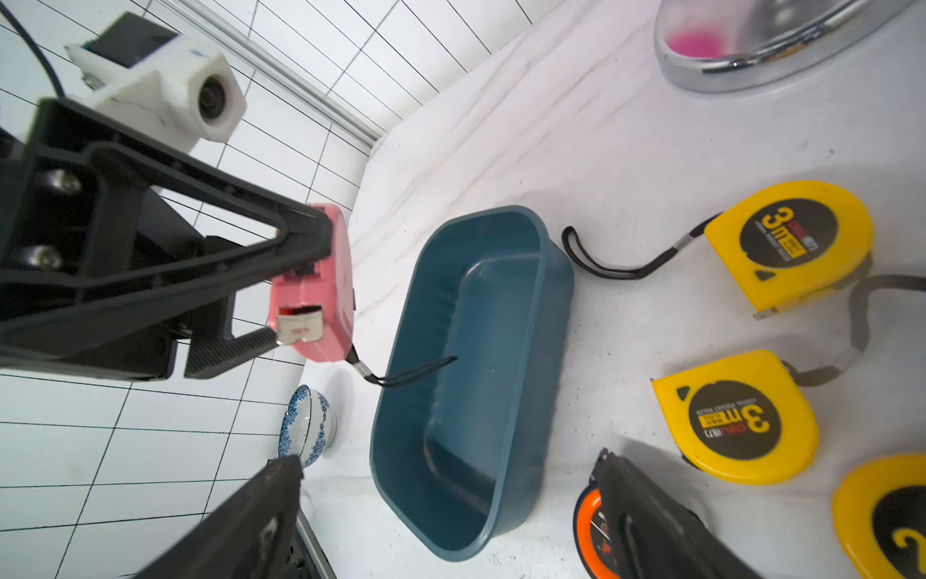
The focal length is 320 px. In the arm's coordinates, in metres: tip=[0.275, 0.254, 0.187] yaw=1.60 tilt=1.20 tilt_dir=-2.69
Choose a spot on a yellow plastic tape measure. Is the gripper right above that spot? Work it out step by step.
Yellow plastic tape measure: pixel (738, 413)
Where the gripper would land: (655, 492)
Error right in the image ≈ 0.055 m
Error up in the image ≈ 0.030 m
Image right, in the arm's axes = (cos(yaw), sin(yaw)) = (cos(1.60), sin(1.60)) = (-0.029, 1.000)
Image up, in the arm's axes = (-sin(yaw), cos(yaw)) = (-1.000, -0.029)
Move = error right · image right + error up · image up = 0.055 · (-0.029, 1.000) + 0.030 · (-1.000, -0.029) = (-0.032, 0.054) m
New position = tip + move = (0.275, 0.254) + (-0.032, 0.054) = (0.243, 0.308) m
Distance to move = √((-0.032)² + 0.054²) = 0.063 m
Lined up (within 0.02 m)? 0.063 ≥ 0.02, so no
